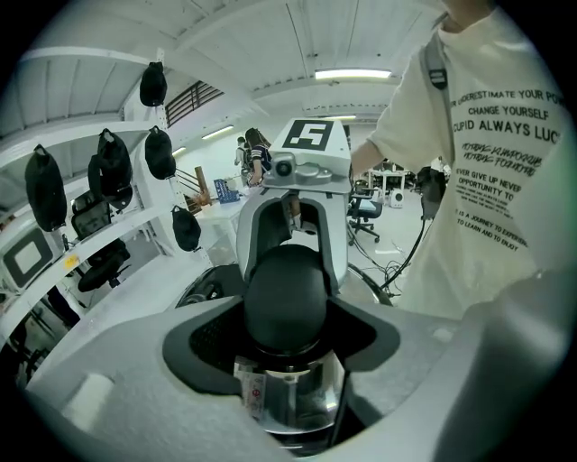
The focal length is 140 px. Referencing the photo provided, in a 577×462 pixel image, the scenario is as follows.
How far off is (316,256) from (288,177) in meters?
0.090

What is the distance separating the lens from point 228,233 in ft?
3.879

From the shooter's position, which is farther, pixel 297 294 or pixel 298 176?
pixel 298 176

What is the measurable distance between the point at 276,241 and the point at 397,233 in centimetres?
238.7

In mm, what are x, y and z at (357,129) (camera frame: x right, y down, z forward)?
(2975, -4047, 4406)

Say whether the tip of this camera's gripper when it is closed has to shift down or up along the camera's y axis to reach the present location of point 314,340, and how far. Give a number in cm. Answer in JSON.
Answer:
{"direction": "down", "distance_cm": 2.3}

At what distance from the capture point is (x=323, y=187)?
0.139m

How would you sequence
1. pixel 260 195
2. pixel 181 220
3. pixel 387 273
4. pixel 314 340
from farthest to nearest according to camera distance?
pixel 387 273
pixel 181 220
pixel 260 195
pixel 314 340

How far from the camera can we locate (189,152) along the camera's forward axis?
4.014m

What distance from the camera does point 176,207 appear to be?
0.595m

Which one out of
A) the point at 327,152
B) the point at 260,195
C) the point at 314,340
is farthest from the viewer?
the point at 260,195

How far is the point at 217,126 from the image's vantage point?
3540 mm

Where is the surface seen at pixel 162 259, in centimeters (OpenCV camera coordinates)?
(-98.6, 24.6, 88.2)

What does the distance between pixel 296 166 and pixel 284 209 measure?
5.1cm

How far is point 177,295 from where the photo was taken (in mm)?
557

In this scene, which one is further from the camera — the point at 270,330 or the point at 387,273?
the point at 387,273

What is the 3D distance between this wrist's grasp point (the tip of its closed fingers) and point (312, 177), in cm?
11.4

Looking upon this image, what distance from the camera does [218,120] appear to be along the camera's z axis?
3233 mm

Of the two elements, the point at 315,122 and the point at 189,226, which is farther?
the point at 189,226

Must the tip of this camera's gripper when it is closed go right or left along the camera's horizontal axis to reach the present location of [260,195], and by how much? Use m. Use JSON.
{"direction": "left", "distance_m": 0.035}

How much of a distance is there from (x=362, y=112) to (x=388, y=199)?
10.549ft

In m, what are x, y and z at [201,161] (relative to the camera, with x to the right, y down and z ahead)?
(-2.920, -2.390, 4.126)

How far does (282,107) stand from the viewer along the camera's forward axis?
3.254 meters

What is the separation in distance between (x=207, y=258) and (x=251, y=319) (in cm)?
90.4

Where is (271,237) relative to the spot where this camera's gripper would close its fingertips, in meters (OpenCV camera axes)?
(-0.023, -0.043, 0.053)

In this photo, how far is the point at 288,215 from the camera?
0.562 ft

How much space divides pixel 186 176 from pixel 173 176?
4480mm
